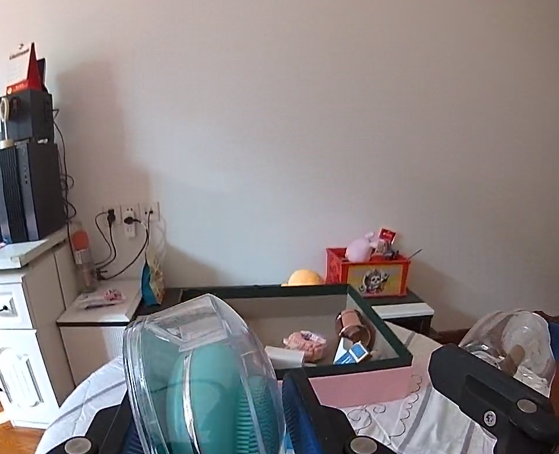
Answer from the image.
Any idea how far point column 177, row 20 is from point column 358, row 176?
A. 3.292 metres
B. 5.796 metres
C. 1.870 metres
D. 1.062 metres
D
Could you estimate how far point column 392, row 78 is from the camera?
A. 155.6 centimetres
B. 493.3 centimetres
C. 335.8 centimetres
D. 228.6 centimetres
A
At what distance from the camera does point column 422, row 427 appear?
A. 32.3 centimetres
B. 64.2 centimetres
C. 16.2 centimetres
A
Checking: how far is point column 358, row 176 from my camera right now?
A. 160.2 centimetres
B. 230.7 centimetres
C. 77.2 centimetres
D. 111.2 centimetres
A
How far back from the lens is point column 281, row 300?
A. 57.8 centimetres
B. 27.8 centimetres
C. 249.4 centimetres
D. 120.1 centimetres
A
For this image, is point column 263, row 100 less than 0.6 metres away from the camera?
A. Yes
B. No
B
